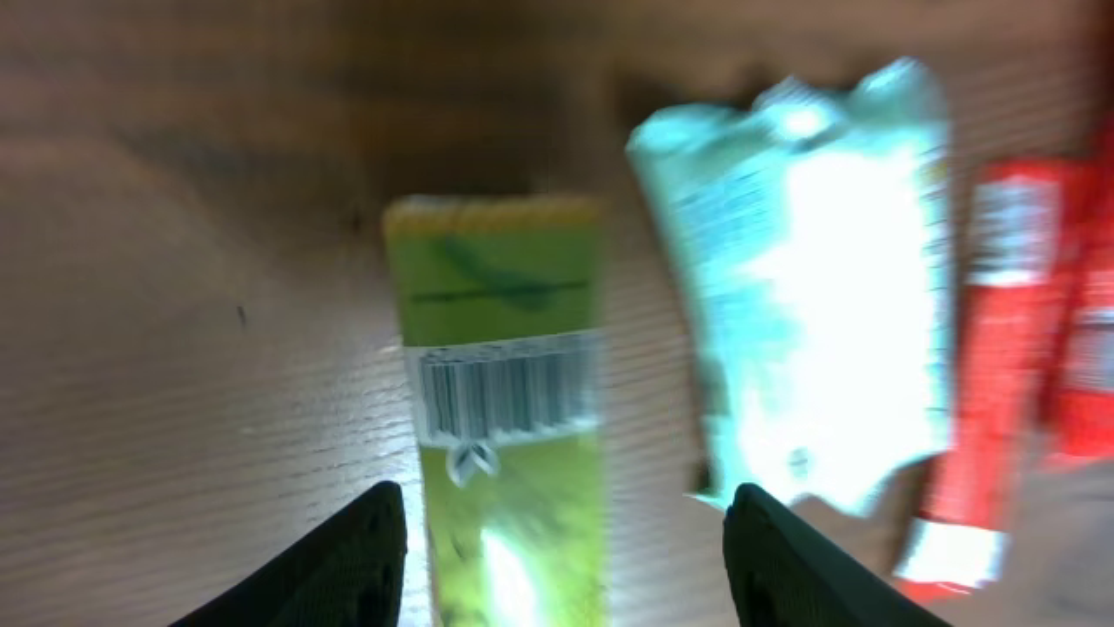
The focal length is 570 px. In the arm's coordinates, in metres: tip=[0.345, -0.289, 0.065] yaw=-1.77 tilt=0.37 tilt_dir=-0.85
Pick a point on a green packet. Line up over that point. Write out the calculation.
Green packet: pixel (493, 258)
Where the gripper would land: (542, 483)
Offset right in the image: about -0.009 m
Offset up in the image: about 0.042 m
Image right, in the arm's axes = (cos(yaw), sin(yaw)) = (cos(-1.77), sin(-1.77)) = (-0.198, -0.980)
Image up, in the arm's axes = (-sin(yaw), cos(yaw)) = (0.980, -0.198)
Move = offset right * image right + offset up * image up = -0.009 * (-0.198, -0.980) + 0.042 * (0.980, -0.198) = (0.043, 0.001) m
Target = tip + move = (0.345, -0.289) + (0.043, 0.001) = (0.388, -0.288) m
Length of the move = sqrt(0.043^2 + 0.001^2) = 0.043 m
Lined up to begin with (within 0.02 m)? 0.043 >= 0.02, so no
